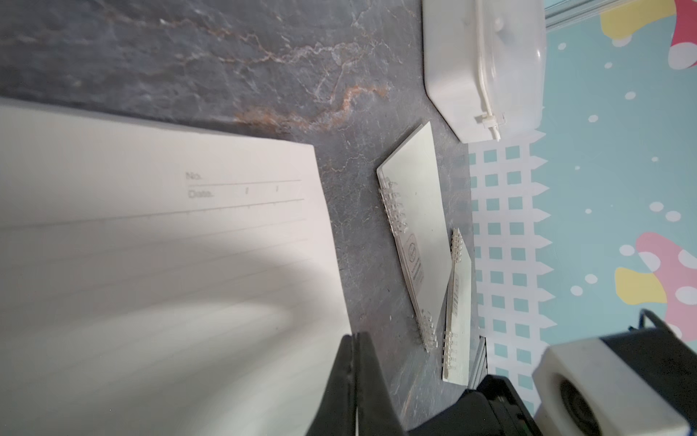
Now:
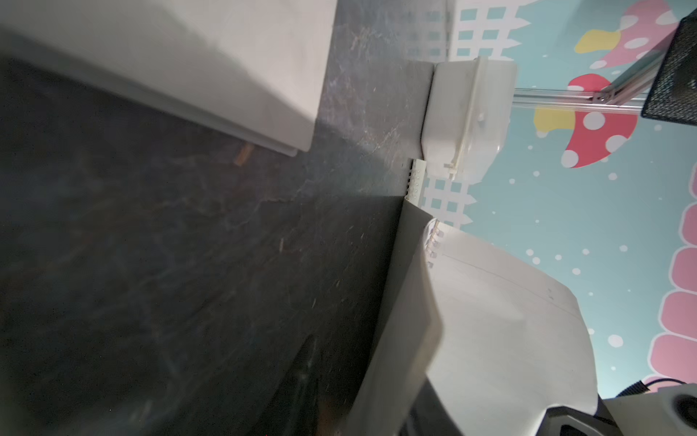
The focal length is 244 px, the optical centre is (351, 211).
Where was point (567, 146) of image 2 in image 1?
[673, 40]
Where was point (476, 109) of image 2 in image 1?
[488, 17]
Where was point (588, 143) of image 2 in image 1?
out of view
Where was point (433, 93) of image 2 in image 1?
[427, 29]
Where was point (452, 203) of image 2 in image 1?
[514, 173]
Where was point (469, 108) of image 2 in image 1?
[478, 20]
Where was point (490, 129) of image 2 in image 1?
[519, 36]
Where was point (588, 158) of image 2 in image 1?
out of view
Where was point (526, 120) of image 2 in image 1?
[590, 34]
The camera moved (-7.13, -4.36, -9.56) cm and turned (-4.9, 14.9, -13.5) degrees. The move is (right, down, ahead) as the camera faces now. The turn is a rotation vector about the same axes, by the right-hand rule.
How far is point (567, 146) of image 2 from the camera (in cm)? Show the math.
In image 1: (673, 40)
Lens distortion: small, but non-square pixels can throw off triangulation
Estimated depth: about 68.3 cm
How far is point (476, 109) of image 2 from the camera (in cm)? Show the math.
In image 1: (488, 17)
Lens distortion: small, but non-square pixels can throw off triangulation
Estimated depth: about 39.0 cm
